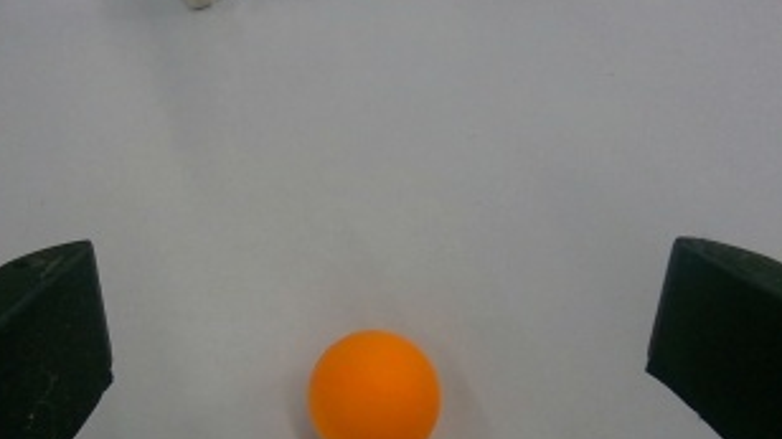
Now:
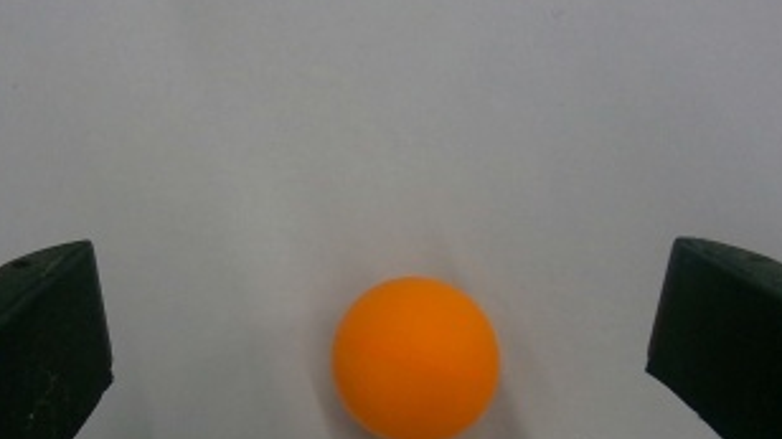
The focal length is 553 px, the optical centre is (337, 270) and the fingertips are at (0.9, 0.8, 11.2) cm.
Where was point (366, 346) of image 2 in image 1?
[336, 382]
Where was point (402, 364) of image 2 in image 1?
[364, 393]
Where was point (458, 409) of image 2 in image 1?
[409, 430]
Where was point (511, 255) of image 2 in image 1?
[451, 315]
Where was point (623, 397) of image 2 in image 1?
[552, 426]
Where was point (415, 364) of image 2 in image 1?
[374, 392]
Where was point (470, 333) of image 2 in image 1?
[420, 374]
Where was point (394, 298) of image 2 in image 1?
[358, 345]
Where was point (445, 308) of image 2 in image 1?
[396, 349]
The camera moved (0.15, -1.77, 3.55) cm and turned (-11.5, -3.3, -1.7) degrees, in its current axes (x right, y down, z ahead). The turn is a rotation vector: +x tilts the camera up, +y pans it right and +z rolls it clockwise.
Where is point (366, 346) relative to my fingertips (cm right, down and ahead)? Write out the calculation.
Match in image 1: (336, 382)
Lens distortion: small
Corrected for the turn = (336, 382) rotated by (11.5, 3.3, 1.7) degrees = (366, 270)
Disparity in y = 270 - 346 = -76 px
Pixels from centre = 270 - 270 = 0 px
Depth = (focal length × move down - pixels from centre × move ahead) / disparity = (553 × (-1.77) - 0 × 3.55) / (-76) = (-978.81 - 0) / (-76) = -978.81 / (-76) = 12.9 cm
Right of the camera = (x - centre x) × depth / focal length = (366 - 337) × 12.9 / 553 = 0.7 cm
Down from the camera = (y - centre y) × depth / focal length = (346 - 270) × 12.9 / 553 = 1.8 cm
Offset = (right, down, depth) - fingertips = (0.7, 1.8, 12.9) - (0.9, 0.8, 11.2) = (-0.2, 1.0, 1.7) cm
Between the fingers? maybe
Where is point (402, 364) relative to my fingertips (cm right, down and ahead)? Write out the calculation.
Match in image 1: (364, 393)
Lens distortion: small
Corrected for the turn = (364, 393) rotated by (11.5, 3.3, 1.7) degrees = (393, 281)
Disparity in y = 281 - 364 = -83 px
Pixels from centre = 281 - 270 = 11 px
Depth = (focal length × move down - pixels from centre × move ahead) / disparity = (553 × (-1.77) - 11 × 3.55) / (-83) = (-978.81 - 39.05) / (-83) = -1017.86 / (-83) = 12.3 cm
Right of the camera = (x - centre x) × depth / focal length = (402 - 337) × 12.3 / 553 = 1.4 cm
Down from the camera = (y - centre y) × depth / focal length = (364 - 270) × 12.3 / 553 = 2.1 cm
Offset = (right, down, depth) - fingertips = (1.4, 2.1, 12.3) - (0.9, 0.8, 11.2) = (0.5, 1.3, 1.1) cm
Between the fingers? maybe
